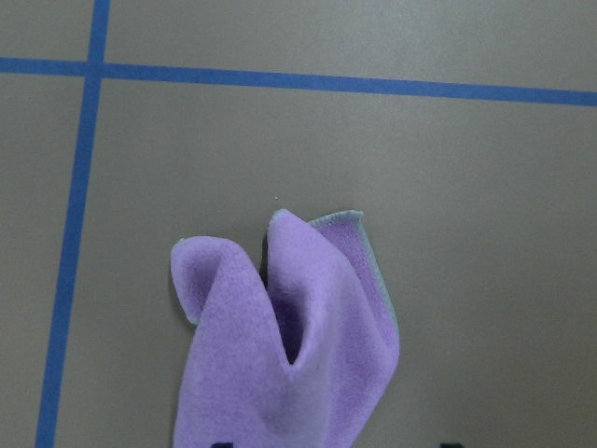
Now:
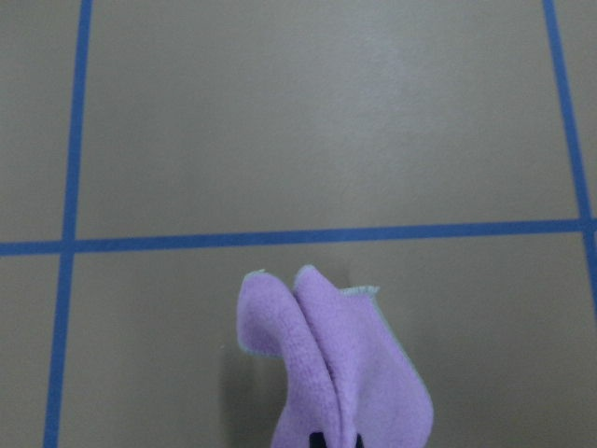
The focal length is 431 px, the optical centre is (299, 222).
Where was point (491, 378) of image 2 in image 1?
[578, 259]
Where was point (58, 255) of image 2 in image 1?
[82, 78]
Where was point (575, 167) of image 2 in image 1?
out of view
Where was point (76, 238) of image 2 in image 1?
[105, 61]
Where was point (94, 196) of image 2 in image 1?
[129, 15]
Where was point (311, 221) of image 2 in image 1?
[385, 69]
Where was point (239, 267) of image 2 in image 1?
[298, 112]
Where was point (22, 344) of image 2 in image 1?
[35, 177]
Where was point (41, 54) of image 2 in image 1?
out of view
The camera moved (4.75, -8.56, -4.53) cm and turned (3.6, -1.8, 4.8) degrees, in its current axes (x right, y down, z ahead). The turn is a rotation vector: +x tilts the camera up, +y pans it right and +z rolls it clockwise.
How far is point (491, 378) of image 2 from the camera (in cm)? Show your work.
Match in image 1: (578, 259)
Lens distortion: small
With the camera's turn undone = (578, 259) rotated by (-3.6, 1.8, -4.8) degrees = (603, 263)
Shift in y = 263 - 378 = -115 px
Pixels from centre = 263 - 222 = 41 px
Depth = (focal length · move down - pixels from centre · move ahead) / shift = (431 · (-8.56) - 41 · (-4.53)) / (-115) = (-3689.36 - (-185.73)) / (-115) = -3503.63 / (-115) = 30.5 cm
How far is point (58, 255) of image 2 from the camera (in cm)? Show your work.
Match in image 1: (82, 78)
Lens distortion: small
With the camera's turn undone = (82, 78) rotated by (-3.6, 1.8, -4.8) degrees = (93, 127)
Shift in y = 127 - 255 = -128 px
Pixels from centre = 127 - 222 = -95 px
Depth = (focal length · move down - pixels from centre · move ahead) / shift = (431 · (-8.56) - (-95) · (-4.53)) / (-128) = (-3689.36 - 430.35) / (-128) = -4119.71 / (-128) = 32.2 cm
